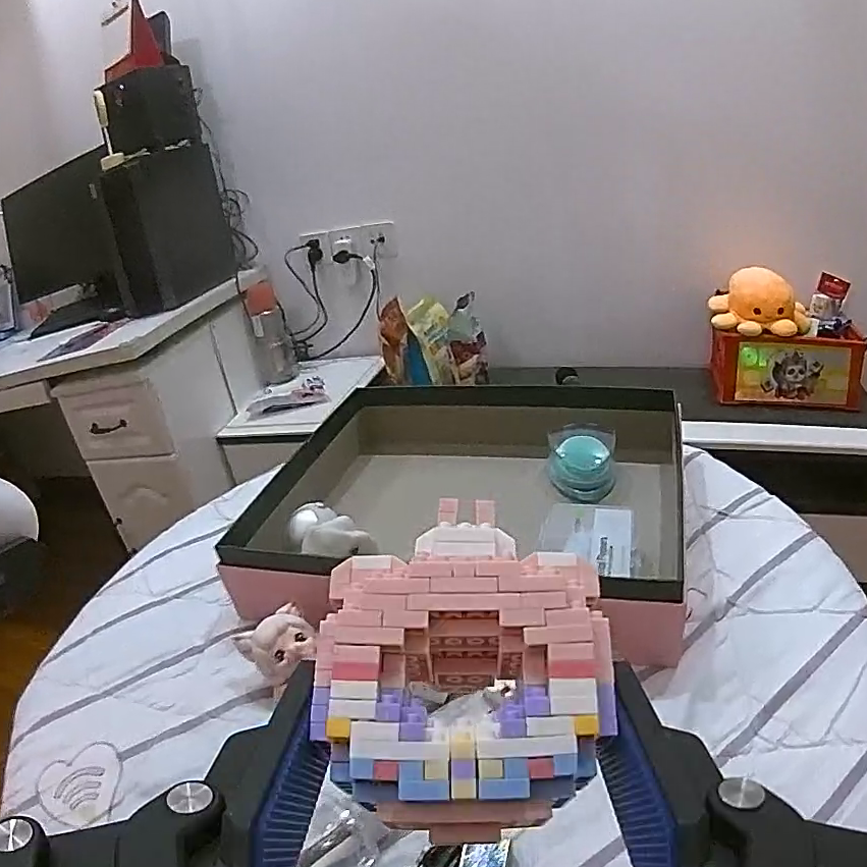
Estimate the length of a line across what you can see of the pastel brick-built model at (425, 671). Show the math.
True size ≈ 4.9 cm
Edges: (315, 671), (612, 671)
Size in pixels = 612 − 315 = 297 px
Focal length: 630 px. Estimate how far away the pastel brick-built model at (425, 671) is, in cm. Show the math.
Distance = focal length × true size ÷ size in pixels = 630 × 4.9 ÷ 297 = 10.4 cm
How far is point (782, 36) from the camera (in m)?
0.890
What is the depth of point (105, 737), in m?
0.321
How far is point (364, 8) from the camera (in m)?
1.050
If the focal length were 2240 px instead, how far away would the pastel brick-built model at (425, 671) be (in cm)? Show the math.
Distance = focal length × true size ÷ size in pixels = 2240 × 4.9 ÷ 297 = 37.0 cm
